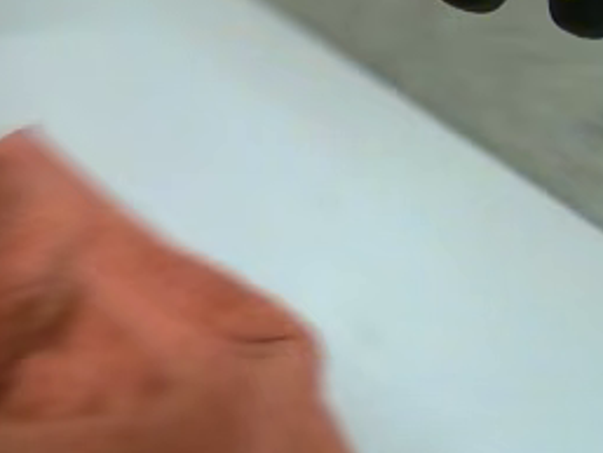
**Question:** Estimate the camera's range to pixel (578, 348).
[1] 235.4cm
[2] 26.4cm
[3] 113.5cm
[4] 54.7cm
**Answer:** 4

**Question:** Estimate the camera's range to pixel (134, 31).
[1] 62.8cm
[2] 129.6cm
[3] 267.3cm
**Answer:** 1

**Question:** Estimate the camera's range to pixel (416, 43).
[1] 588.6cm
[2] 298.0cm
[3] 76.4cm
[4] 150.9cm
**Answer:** 3

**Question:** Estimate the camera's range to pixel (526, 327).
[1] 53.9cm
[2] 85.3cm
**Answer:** 1

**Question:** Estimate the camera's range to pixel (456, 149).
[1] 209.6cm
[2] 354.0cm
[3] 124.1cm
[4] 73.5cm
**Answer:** 4

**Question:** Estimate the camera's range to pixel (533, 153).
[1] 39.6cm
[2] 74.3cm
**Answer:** 2

